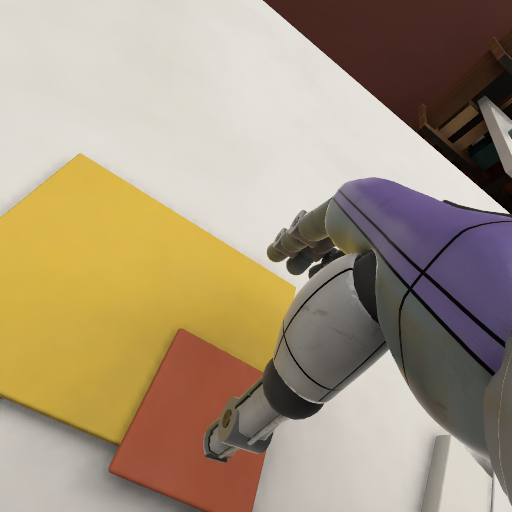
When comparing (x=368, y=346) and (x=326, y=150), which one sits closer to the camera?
(x=368, y=346)

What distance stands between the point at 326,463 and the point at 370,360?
0.211 meters

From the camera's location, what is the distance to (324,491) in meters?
0.242

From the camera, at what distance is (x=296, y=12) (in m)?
2.227

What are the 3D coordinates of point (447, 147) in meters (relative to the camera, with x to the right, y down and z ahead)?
(1.021, -0.578, 1.738)

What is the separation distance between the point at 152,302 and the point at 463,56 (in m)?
2.717

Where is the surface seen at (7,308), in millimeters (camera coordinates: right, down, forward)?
(-143, 30, 187)

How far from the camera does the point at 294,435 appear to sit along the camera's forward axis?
251 mm

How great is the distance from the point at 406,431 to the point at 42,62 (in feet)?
1.599

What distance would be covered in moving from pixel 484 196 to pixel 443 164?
0.147 m

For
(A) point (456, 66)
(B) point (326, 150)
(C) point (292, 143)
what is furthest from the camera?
(A) point (456, 66)

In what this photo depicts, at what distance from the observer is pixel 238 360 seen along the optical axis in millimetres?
239

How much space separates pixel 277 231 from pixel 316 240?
7.23 inches

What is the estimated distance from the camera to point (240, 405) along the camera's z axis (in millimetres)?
124

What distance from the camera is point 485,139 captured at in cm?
180.0

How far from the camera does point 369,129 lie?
635 millimetres

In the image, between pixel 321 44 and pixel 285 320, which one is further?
pixel 321 44

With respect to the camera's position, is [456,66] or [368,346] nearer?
[368,346]

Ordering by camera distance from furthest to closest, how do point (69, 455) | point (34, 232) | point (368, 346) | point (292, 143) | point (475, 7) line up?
point (475, 7)
point (292, 143)
point (34, 232)
point (69, 455)
point (368, 346)

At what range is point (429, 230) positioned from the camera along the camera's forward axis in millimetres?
73

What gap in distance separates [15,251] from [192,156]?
193 millimetres

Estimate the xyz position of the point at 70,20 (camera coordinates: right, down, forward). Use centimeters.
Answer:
(-20.0, -25.4, 35.2)

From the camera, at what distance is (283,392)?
0.103 m
